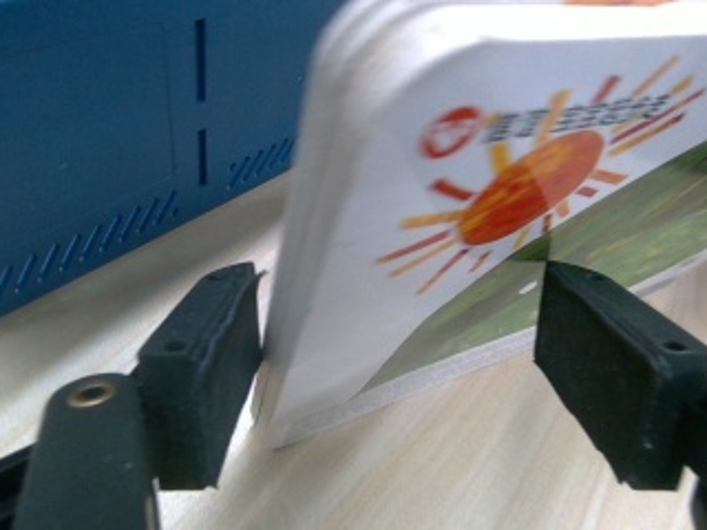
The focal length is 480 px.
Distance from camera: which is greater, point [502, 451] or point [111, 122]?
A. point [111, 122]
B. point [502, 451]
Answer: B.
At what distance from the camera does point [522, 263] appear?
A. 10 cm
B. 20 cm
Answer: A.
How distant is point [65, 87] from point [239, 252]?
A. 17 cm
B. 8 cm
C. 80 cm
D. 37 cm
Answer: B.
